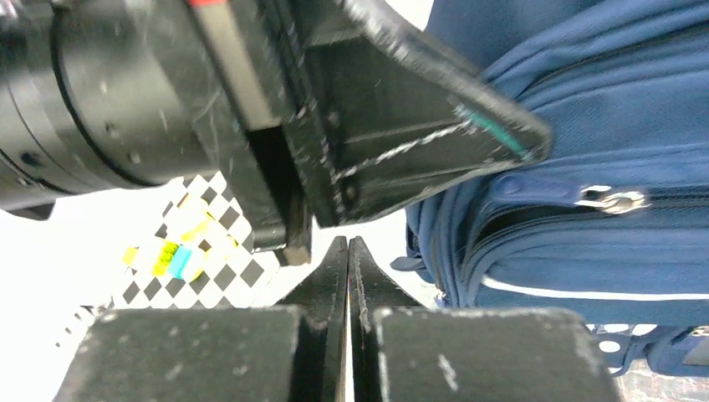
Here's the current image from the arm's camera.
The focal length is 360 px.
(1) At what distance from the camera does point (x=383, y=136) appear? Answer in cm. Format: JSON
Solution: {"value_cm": 11.5}
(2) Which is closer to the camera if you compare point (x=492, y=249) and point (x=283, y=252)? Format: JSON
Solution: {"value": "point (x=283, y=252)"}
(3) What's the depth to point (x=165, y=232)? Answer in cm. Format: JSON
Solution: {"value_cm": 68.3}
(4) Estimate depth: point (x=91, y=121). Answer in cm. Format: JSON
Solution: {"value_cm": 9.6}
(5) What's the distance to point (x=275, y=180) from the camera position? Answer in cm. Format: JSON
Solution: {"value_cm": 10.2}
